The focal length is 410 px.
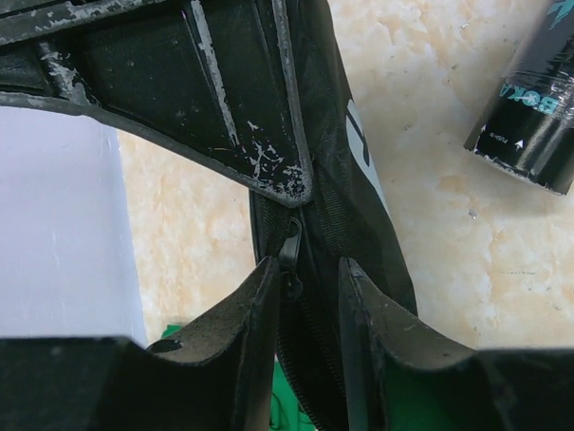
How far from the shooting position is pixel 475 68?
0.969ft

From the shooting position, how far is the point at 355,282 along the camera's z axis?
11.6 cm

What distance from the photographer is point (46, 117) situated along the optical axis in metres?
0.53

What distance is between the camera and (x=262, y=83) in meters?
0.14

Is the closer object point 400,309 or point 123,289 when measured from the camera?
point 400,309

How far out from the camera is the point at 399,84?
0.33 m

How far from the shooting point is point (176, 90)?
0.13m

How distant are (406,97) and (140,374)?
1.084 feet

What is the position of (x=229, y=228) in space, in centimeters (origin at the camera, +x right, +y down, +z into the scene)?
(-6.3, 1.4, 45.4)

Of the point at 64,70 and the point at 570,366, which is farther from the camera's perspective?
the point at 64,70

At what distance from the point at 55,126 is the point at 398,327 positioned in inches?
22.24

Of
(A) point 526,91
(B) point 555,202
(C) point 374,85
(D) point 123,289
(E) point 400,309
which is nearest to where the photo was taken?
(E) point 400,309

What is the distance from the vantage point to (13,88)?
0.11 m

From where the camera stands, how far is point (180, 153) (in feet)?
0.44

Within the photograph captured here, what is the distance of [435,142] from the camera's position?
0.32 m

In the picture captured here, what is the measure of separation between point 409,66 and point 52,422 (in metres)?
0.34

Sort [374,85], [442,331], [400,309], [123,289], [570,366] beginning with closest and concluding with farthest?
[570,366]
[400,309]
[442,331]
[374,85]
[123,289]

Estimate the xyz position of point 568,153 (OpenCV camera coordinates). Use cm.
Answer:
(15.8, -3.5, 22.0)

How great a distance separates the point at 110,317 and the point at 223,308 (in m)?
0.52

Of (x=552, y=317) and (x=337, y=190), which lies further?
(x=552, y=317)

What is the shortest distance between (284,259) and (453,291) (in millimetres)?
210

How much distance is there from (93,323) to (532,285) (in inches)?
19.65

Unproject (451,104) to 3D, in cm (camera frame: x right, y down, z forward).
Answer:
(12.6, -8.5, 30.7)
